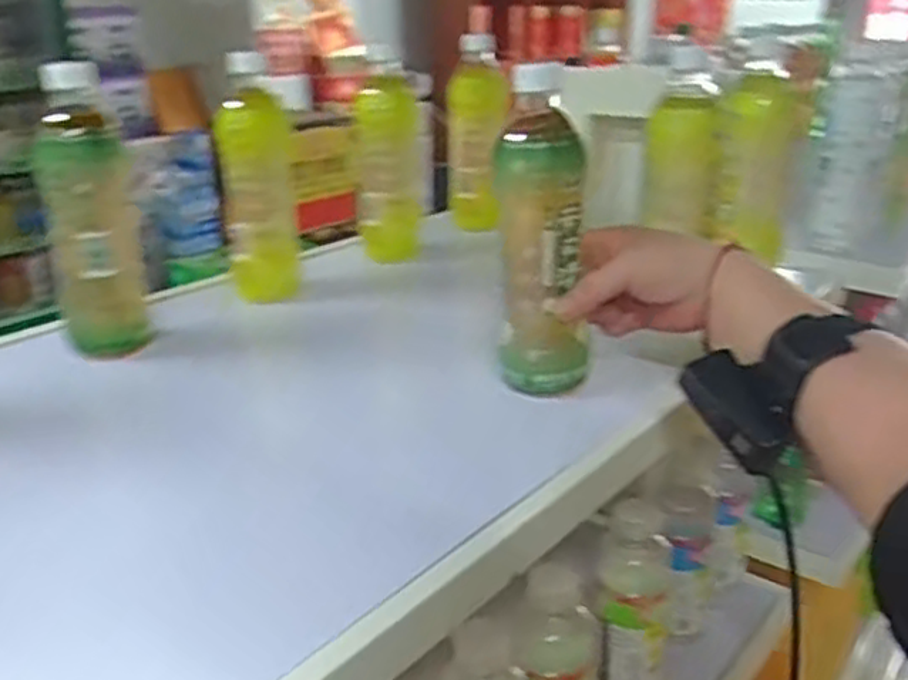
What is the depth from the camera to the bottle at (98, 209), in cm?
67.0
